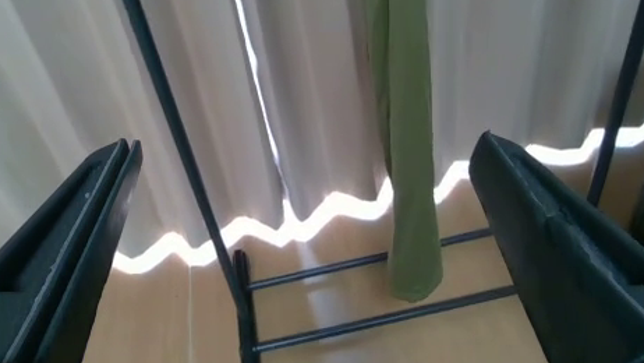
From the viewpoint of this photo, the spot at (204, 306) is 1109 mm away.
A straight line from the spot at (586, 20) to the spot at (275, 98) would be 655 mm long.
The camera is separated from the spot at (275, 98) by 968 mm.
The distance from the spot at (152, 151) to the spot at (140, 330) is 447 mm.
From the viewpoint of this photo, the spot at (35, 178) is 953 mm away.
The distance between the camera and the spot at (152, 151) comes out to 978 mm.
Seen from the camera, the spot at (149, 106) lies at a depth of 912 mm.
